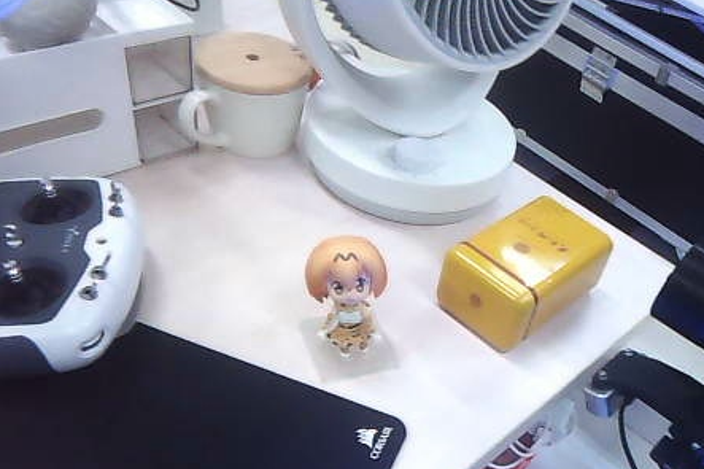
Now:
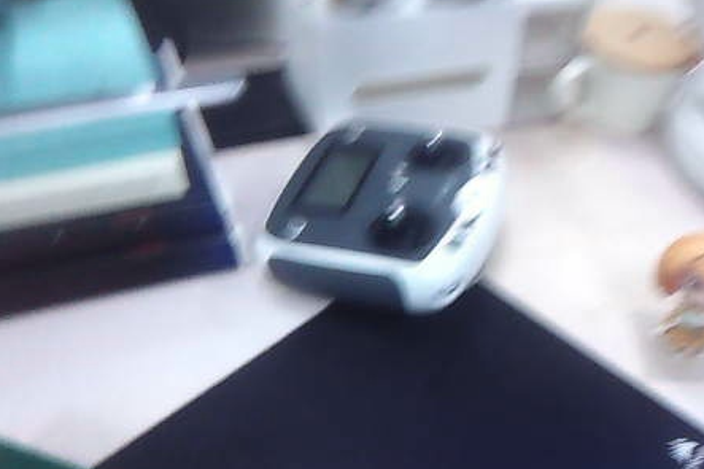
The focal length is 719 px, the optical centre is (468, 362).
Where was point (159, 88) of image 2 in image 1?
out of view
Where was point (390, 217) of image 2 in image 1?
[11, 278]
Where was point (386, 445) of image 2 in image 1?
out of view
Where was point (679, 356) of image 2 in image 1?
[348, 354]
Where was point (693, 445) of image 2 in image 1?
[373, 433]
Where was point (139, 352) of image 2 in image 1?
out of view
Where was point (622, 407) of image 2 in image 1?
[303, 414]
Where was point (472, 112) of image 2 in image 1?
[95, 155]
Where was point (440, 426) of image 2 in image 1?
out of view
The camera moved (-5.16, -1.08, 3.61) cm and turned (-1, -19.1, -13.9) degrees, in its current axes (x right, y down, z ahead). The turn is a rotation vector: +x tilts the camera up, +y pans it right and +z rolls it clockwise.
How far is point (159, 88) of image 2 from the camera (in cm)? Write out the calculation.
In image 1: out of view, so can't triangulate
Depth: about 48.0 cm
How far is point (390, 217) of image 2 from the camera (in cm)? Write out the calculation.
In image 1: (11, 278)
Lens distortion: small
Corrected for the turn = (11, 278) rotated by (1, 19.1, 13.9) degrees = (324, 210)
Shift in x = 324 - 390 = -66 px
Pixels from centre = 324 - 468 = -144 px
Depth = (focal length * move right - pixels from centre * move ahead) / shift = (719 * (-5.16) - (-144) * 3.61) / (-66) = (-3710.04 - (-519.84)) / (-66) = -3190.2 / (-66) = 48.3 cm
